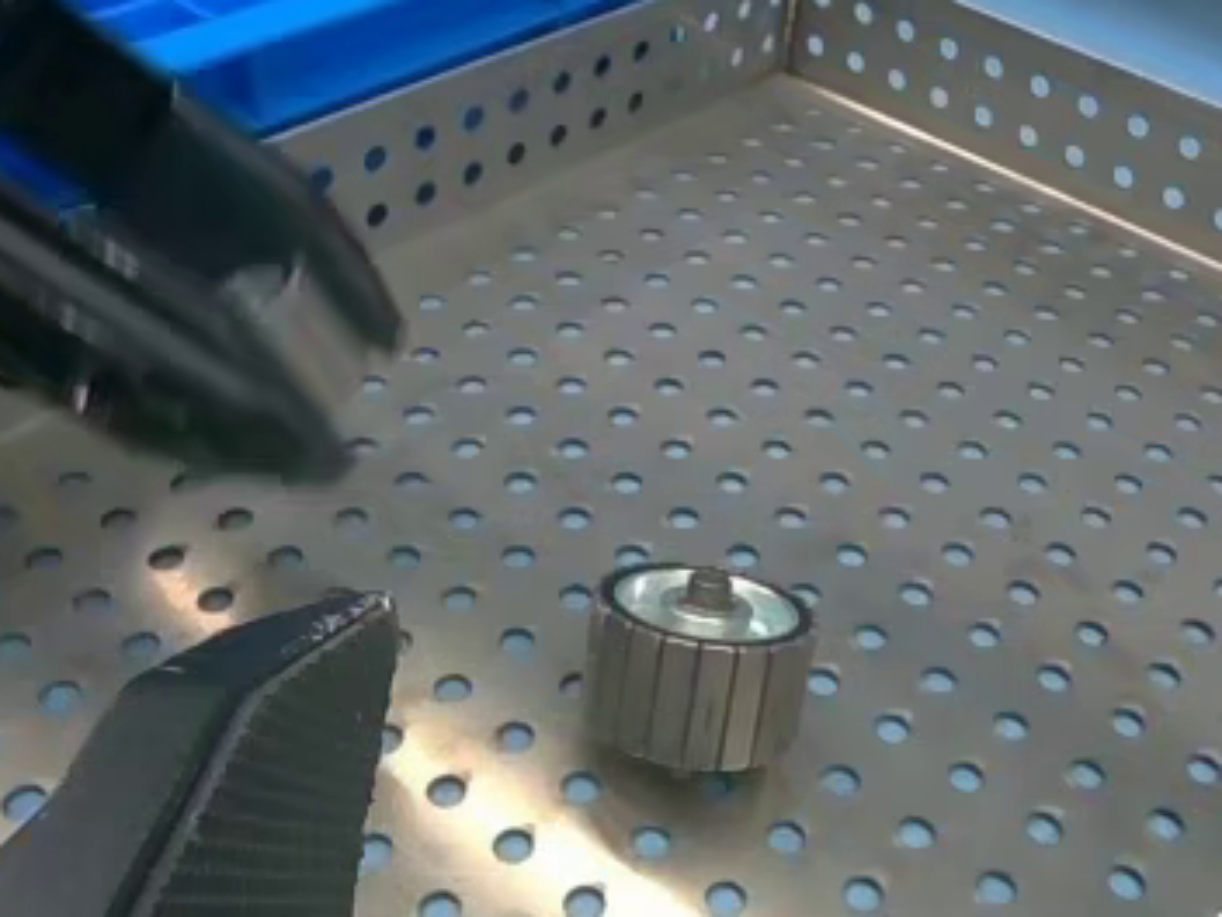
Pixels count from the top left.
From the image, the width of the shiny ribbed silver metal roller seen at (699, 651) is estimated at 3.5 cm.
